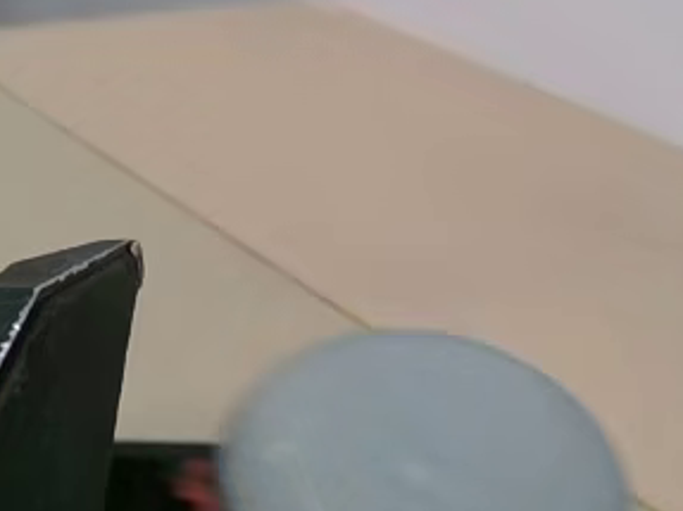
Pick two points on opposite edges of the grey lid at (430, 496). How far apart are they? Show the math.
True size: about 5.9 cm
Edges: (222, 496), (627, 496)
Size in the image = 627 - 222 = 405 px
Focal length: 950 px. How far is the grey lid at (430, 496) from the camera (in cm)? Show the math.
Distance from the camera = focal length * true size / size in the image = 950 * 5.9 / 405 = 13.8 cm
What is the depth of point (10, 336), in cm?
7.1
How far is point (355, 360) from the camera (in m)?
0.155
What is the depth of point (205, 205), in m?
0.481
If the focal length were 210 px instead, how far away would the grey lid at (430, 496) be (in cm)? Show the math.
Distance from the camera = focal length * true size / size in the image = 210 * 5.9 / 405 = 3.1 cm
